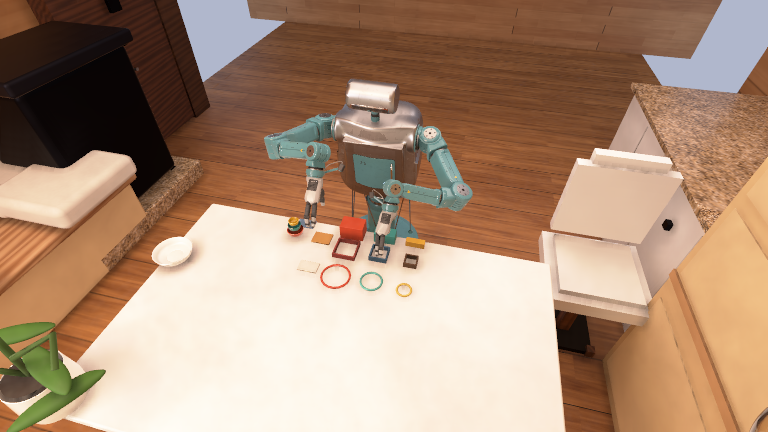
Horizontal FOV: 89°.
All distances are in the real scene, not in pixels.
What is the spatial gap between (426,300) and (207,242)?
942 millimetres

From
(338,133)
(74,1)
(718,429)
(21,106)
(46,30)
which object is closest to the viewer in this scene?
(718,429)

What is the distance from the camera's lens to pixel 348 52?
5233 millimetres

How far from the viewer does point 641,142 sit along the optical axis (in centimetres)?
239.8

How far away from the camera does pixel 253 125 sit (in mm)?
3817

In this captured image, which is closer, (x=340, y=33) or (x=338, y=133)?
(x=338, y=133)

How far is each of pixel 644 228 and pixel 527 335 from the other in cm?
96.2

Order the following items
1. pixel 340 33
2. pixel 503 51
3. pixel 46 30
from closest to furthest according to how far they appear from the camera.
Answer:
pixel 46 30
pixel 503 51
pixel 340 33

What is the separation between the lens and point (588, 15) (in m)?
5.150

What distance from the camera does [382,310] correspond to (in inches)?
55.42

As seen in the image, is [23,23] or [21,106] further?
[23,23]

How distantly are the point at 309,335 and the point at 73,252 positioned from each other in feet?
5.730

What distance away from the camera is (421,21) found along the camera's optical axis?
18.645 feet

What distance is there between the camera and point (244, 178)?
319.9 centimetres

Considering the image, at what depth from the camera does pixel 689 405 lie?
1.346 m

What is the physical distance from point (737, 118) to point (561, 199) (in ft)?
4.367

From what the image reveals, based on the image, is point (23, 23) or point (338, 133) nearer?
point (338, 133)

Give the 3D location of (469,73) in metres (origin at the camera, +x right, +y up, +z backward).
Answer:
(1.046, 1.744, -4.779)

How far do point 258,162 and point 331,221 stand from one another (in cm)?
100.9

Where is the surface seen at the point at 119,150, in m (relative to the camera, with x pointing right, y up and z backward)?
(-1.713, 0.424, -2.529)

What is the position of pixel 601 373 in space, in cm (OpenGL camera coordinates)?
(113.0, -81.9, -202.9)

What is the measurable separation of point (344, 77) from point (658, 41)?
13.714ft

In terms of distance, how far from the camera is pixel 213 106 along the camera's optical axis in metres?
4.089
